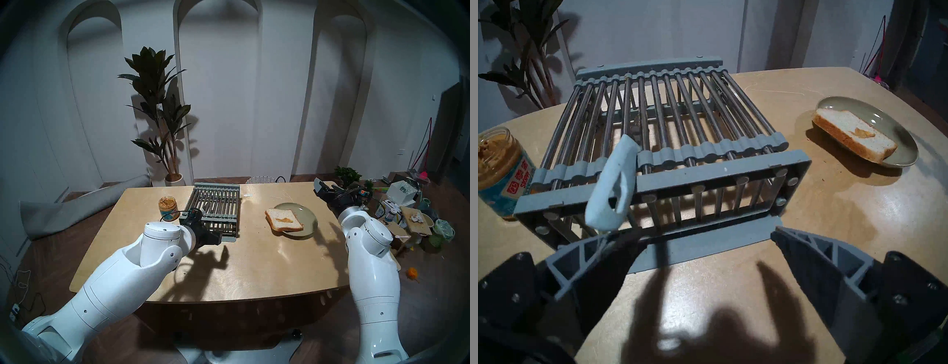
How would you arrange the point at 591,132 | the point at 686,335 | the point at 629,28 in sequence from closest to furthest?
the point at 686,335 < the point at 591,132 < the point at 629,28

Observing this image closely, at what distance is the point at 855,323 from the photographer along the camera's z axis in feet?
0.190

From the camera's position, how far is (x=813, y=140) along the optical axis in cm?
31.1

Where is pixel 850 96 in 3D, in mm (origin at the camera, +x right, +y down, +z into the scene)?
(337, -208, 440)

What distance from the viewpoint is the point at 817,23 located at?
1.560 metres

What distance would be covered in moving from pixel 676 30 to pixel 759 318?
1.798m

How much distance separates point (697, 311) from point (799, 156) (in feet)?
0.490

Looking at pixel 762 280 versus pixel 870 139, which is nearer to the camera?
pixel 762 280

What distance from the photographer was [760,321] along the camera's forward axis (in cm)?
15.5

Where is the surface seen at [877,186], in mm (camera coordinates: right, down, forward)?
(234, 7, 257)

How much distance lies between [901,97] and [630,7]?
394.7cm

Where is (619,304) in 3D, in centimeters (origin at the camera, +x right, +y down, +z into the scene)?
(-7.9, 10.4, 15.7)

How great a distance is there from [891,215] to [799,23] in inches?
90.17

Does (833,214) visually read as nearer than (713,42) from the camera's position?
Yes

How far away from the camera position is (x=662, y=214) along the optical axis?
0.216m

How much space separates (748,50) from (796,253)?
2106mm

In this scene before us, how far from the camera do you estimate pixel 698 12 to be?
1.207 m

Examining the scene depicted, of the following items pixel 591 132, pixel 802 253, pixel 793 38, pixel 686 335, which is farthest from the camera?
pixel 793 38

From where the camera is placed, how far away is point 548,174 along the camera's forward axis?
0.135 meters

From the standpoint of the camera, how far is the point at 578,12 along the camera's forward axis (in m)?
1.015

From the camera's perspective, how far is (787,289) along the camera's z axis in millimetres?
172

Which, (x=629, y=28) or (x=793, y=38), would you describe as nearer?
(x=629, y=28)

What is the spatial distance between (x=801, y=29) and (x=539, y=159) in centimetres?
235.4
